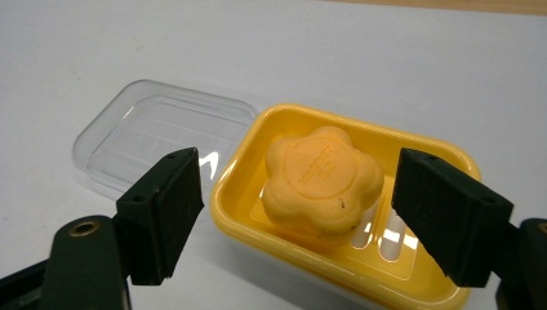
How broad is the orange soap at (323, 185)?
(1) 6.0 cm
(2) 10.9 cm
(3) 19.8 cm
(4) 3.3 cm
(1)
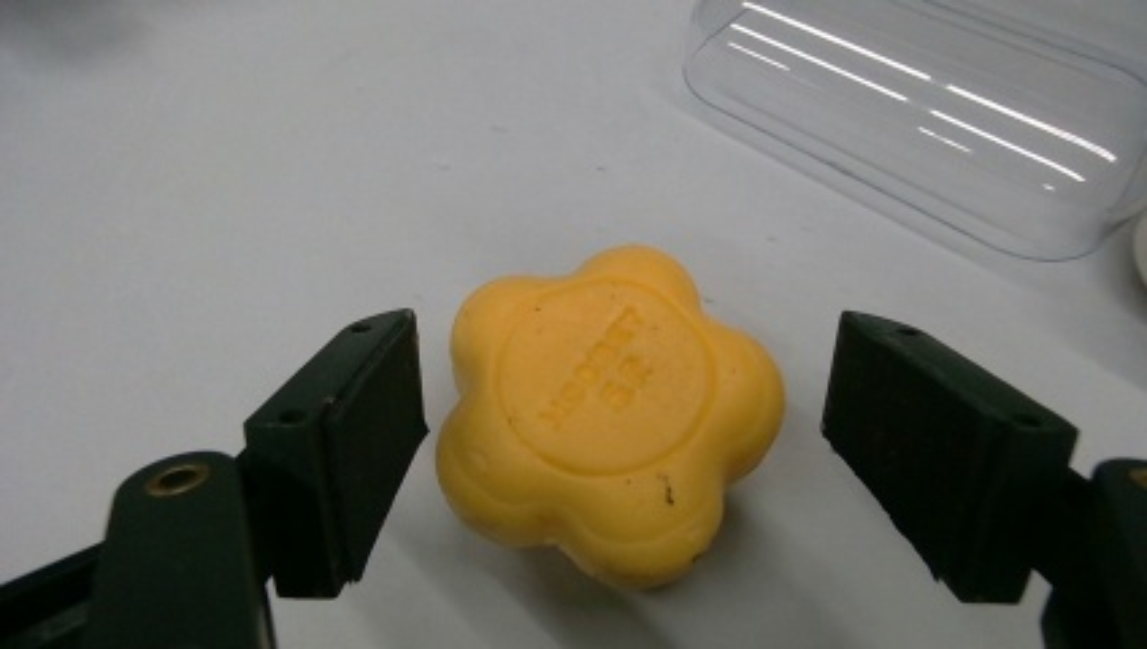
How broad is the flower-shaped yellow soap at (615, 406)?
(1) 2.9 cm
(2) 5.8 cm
(2)
